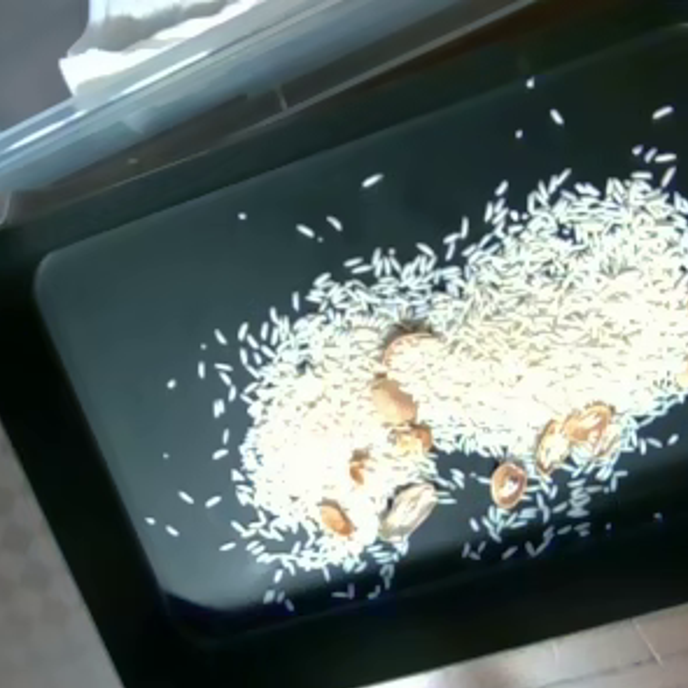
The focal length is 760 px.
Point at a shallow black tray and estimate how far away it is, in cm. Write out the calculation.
Position in the image: (96, 290)
Opposite edges: (375, 92), (519, 643)
Size in the image = sqrt((519 - 375)**2 + (643 - 92)**2) = 570 px
Real size ~ 20.0 cm
Depth = focal length * real size / size in the image = 760 * 20.0 / 570 = 26.7 cm
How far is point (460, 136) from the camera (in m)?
0.252
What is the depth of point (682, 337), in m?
0.264
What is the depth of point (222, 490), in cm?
29.3
